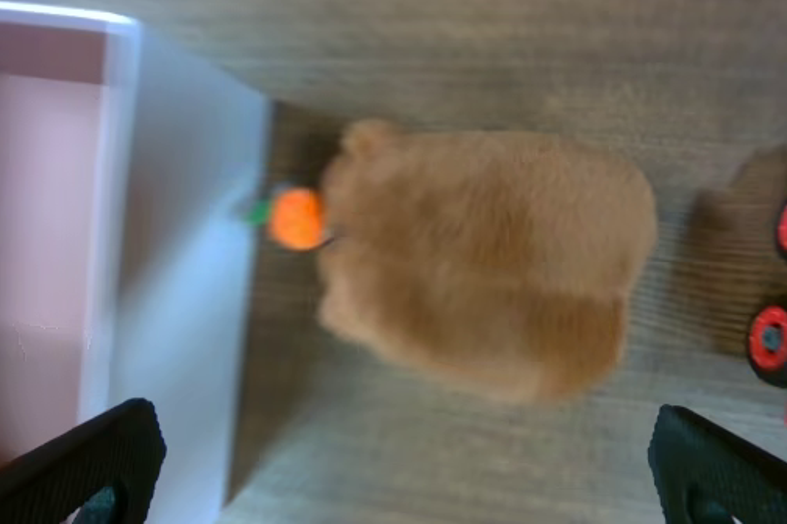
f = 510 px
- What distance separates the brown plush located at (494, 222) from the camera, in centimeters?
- 13.1cm.
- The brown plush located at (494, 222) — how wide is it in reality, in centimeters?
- 9.2cm.
